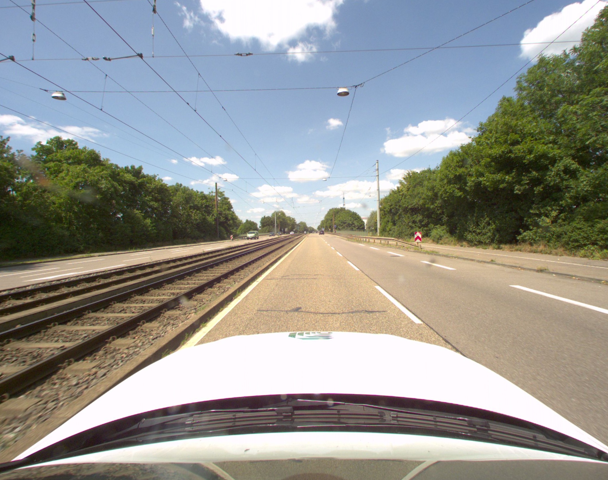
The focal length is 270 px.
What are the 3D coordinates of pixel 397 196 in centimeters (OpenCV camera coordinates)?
(1085, -501, 3117)

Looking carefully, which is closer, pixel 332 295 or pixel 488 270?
pixel 332 295

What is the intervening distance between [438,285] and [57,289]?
10572mm

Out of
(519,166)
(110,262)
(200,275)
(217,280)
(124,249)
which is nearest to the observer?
(217,280)

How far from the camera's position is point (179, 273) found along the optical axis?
33.1 feet

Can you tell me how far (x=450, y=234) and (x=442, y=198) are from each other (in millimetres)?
3019

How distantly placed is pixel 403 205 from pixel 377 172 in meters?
13.8

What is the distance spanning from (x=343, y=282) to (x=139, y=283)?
5.84 m

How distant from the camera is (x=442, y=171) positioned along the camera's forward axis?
21.7m

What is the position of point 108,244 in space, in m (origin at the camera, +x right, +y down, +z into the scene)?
(-21.69, 0.46, 30.27)

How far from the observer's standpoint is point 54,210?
25.8 metres

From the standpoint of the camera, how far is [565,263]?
10406 mm

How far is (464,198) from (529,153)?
19.7 feet

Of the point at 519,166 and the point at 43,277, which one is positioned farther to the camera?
the point at 519,166

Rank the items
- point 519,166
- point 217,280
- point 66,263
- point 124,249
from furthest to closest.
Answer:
point 124,249
point 66,263
point 519,166
point 217,280

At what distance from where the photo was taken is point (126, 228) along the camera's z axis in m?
31.4

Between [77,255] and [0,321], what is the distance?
25.4 metres

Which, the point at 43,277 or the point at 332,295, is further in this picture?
the point at 43,277

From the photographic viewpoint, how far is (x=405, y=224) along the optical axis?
30276 millimetres

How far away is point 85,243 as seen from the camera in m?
27.4

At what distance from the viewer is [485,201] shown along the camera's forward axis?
1750 centimetres

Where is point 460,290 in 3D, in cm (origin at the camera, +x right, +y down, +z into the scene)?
(383, 121, 661)

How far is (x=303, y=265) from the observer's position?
1165cm
